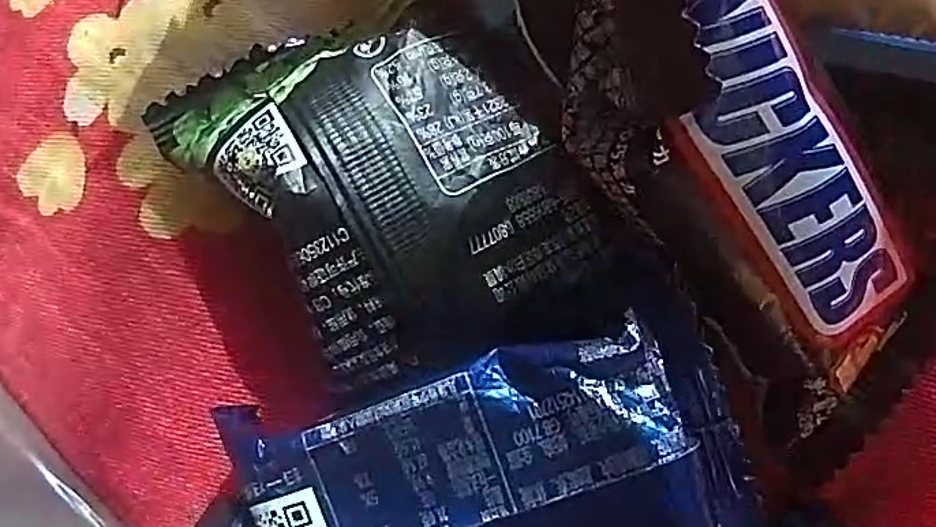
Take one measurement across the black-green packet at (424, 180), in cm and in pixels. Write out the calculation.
Real span ~ 3.4 cm
Endpoints: (295, 278), (518, 110)
Span in pixels = sqrt((518 - 295)**2 + (278 - 110)**2) = 279 px
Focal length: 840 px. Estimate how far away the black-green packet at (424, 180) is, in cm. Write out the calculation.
Distance from the camera = focal length * real span / span in pixels = 840 * 3.4 / 279 = 10.2 cm
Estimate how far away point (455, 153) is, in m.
0.10
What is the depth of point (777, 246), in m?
0.09
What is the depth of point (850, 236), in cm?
9.0
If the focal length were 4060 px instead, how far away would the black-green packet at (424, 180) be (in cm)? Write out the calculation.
Distance from the camera = focal length * real span / span in pixels = 4060 * 3.4 / 279 = 49.5 cm
